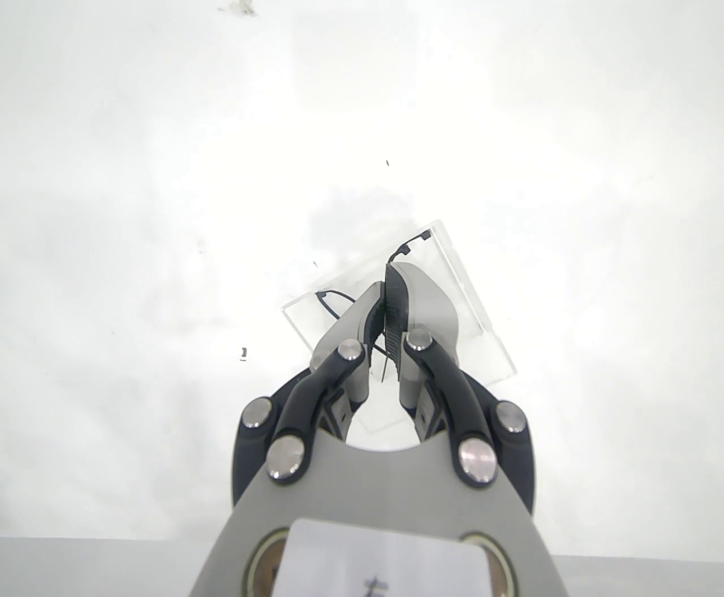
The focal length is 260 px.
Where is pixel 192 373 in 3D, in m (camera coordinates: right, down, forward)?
(-0.152, 0.075, 0.200)

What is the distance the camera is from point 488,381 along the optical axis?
0.621 feet

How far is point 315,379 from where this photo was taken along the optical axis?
0.249 ft

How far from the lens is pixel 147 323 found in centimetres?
18.9

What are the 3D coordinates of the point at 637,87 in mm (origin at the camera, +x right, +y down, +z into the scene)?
(133, -100, 131)

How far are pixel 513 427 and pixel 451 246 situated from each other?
11.2cm

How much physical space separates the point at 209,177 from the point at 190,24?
7.7cm

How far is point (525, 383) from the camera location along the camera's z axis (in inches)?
7.39

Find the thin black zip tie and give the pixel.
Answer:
[404,247]

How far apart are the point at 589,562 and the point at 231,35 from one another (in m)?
0.481

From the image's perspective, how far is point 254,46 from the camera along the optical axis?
13.6cm

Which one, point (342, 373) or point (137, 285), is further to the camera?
point (137, 285)

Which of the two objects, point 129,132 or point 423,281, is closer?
point 423,281

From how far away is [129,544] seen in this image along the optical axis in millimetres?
251

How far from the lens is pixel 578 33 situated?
126mm

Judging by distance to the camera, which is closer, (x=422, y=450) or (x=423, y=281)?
(x=422, y=450)

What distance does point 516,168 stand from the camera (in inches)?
5.75

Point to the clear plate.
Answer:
(481,322)

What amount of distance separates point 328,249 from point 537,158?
0.135 metres
